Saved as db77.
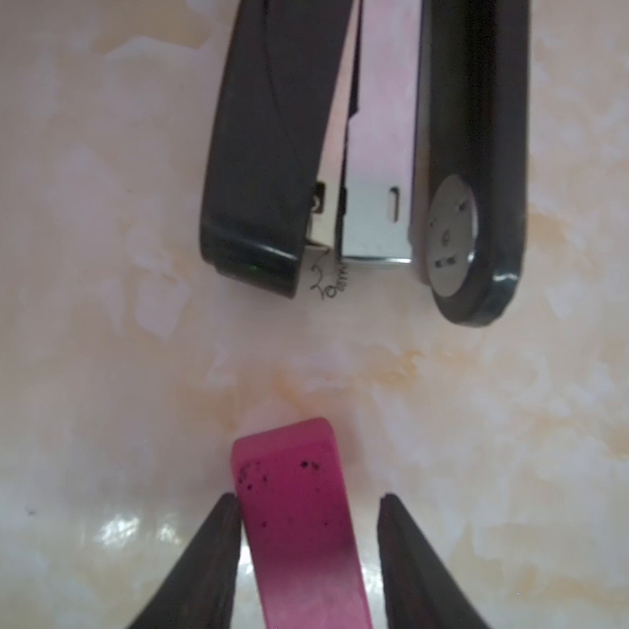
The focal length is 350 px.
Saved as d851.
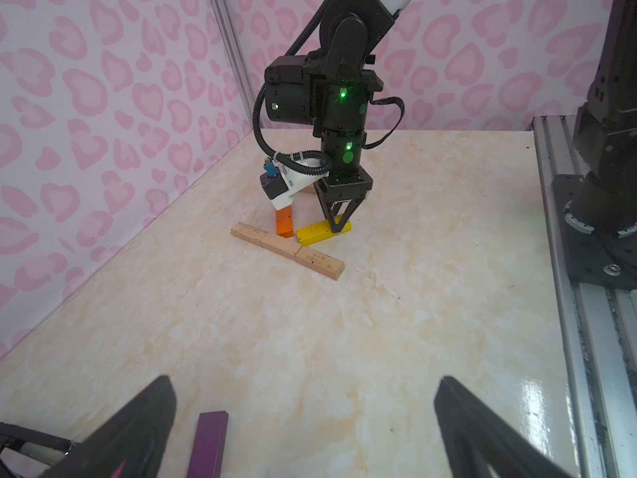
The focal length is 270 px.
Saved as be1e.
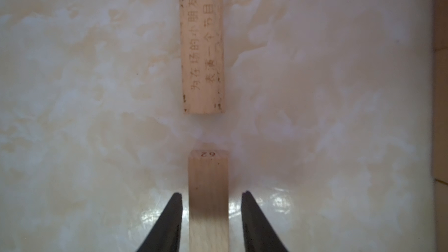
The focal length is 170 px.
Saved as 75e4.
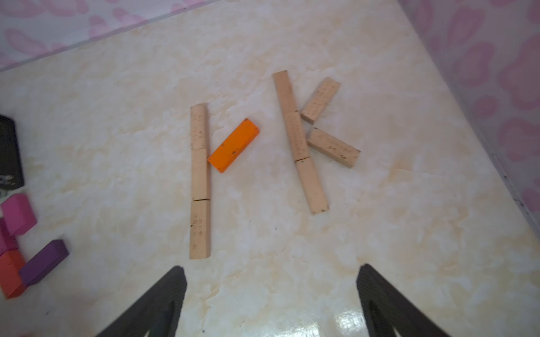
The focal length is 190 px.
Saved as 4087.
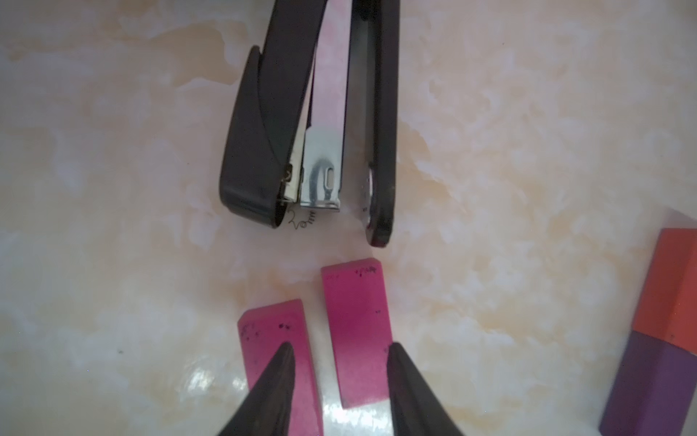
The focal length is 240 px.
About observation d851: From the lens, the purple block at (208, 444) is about 271 mm away.
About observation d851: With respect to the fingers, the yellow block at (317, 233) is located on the right.
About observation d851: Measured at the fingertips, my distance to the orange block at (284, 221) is 400 mm.
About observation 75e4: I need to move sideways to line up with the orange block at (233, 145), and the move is 55 mm to the left.
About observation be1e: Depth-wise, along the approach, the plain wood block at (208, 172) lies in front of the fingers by 8 mm.
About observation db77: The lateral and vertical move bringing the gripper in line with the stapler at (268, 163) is 9 mm to the left and 80 mm up.
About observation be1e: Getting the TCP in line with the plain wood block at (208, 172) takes 1 mm to the left and 13 mm up.
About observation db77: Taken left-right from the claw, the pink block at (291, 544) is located 5 mm to the left.
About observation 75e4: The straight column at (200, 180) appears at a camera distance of 288 mm.
